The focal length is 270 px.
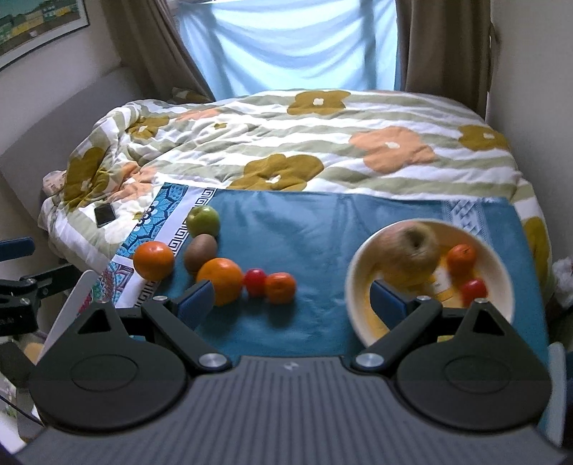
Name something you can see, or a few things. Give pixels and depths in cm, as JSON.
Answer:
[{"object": "green apple", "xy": [202, 221], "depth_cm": 36.9}, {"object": "kiwi", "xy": [201, 251], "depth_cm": 33.2}, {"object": "white bowl", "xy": [501, 272], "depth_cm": 24.1}, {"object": "blue cloth", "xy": [322, 222], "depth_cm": 39.0}]

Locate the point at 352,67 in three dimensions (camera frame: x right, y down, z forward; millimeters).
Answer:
(377, -910, 1365)

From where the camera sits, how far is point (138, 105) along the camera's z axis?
1.221 metres

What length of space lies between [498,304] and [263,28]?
167.2 centimetres

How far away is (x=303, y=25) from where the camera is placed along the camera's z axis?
4.044 ft

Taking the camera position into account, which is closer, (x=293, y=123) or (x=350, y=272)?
(x=350, y=272)

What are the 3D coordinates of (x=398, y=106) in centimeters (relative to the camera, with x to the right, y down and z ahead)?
(47.2, -49.4, 101.0)

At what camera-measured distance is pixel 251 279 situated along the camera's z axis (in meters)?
0.309

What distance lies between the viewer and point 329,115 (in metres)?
1.045

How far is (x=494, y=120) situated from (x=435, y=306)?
147.8 centimetres

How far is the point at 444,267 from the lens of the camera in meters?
0.294

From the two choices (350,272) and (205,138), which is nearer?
(350,272)

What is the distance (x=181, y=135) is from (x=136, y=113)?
34.0 centimetres

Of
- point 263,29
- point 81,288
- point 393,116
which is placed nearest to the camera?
point 81,288

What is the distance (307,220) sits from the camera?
1.304 feet

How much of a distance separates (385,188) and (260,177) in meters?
0.385

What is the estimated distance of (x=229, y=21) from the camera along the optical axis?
1.265 metres

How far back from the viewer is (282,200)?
0.437 metres
